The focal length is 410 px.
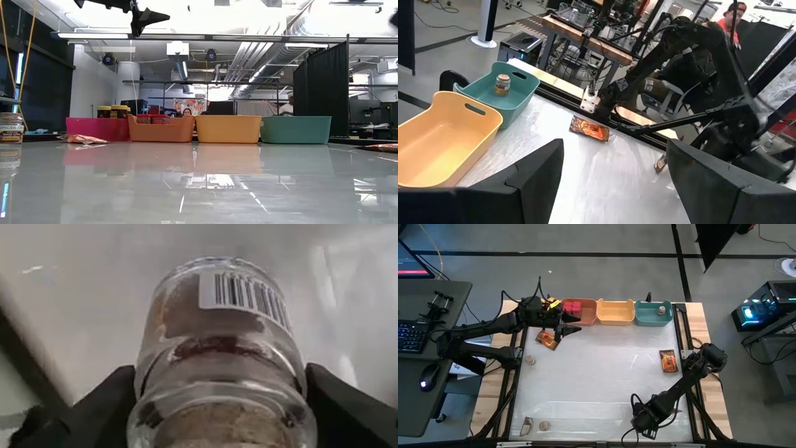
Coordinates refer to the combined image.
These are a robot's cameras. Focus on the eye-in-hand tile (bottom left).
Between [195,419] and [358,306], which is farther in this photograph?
[358,306]

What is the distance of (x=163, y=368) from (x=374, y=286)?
0.086 metres

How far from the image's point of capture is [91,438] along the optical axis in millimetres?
67

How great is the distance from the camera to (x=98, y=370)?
0.574 ft

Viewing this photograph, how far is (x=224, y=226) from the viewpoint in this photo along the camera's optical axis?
13.1cm

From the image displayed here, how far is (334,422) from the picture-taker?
3.28 inches

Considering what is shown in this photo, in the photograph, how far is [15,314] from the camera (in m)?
0.163

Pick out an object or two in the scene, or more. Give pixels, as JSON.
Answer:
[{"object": "small glass spice jar", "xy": [219, 388]}]

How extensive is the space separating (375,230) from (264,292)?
0.152 feet

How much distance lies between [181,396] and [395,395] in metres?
0.116

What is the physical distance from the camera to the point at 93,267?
0.478 feet

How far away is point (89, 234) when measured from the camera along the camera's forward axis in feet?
0.454

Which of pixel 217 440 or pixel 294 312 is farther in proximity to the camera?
pixel 294 312

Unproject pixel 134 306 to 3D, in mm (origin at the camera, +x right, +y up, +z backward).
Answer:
(-24, 11, -154)

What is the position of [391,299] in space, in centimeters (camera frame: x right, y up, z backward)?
(6.4, 1.2, -13.9)

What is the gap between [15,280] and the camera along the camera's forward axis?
0.153 meters

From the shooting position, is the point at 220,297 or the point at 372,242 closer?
the point at 220,297
